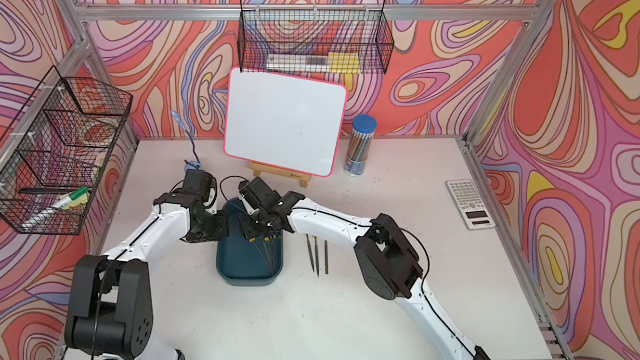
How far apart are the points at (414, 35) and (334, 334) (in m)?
0.818
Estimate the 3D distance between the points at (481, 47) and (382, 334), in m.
0.830
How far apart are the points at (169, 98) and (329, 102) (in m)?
0.527
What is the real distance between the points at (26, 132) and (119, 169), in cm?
47.7
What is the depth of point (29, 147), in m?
0.723
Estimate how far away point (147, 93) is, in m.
1.120
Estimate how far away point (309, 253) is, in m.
0.953
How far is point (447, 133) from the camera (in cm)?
126.4
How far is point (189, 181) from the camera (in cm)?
74.1
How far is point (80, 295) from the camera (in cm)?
45.6
